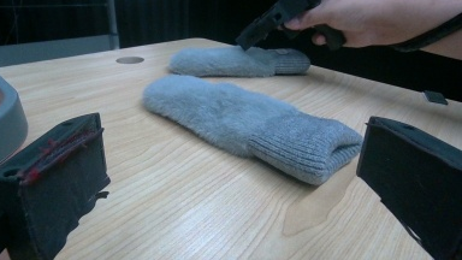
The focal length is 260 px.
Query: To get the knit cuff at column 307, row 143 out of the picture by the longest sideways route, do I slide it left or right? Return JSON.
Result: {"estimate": "left"}
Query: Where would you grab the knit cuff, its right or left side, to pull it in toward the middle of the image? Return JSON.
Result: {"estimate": "left"}
